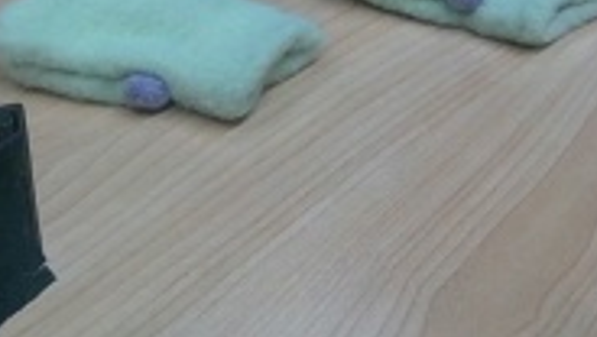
The photo places pixel (390, 286) at a depth of 0.18 meters.
The depth of pixel (533, 302) is 0.17 meters.
The additional distance from the camera to pixel (111, 72), beyond pixel (102, 189), is 0.03 meters.
As far as I can tell, pixel (429, 244) is 0.19 meters from the camera.
A string stretched from pixel (167, 209) to pixel (429, 244) would measure 0.07 meters.
